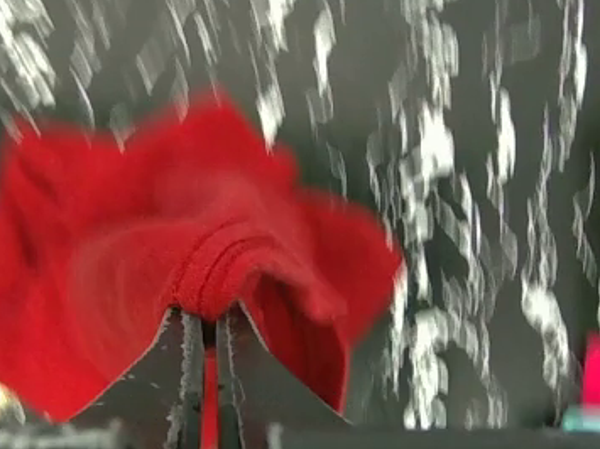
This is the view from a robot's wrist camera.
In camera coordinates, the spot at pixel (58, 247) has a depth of 44.9 cm.
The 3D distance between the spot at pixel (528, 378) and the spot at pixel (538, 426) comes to 3.2 cm.
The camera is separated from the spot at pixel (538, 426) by 47.3 cm.
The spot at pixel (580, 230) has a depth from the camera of 50.6 cm.
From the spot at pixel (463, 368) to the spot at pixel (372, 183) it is 14.5 cm.
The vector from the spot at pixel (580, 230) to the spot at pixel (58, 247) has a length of 37.6 cm.
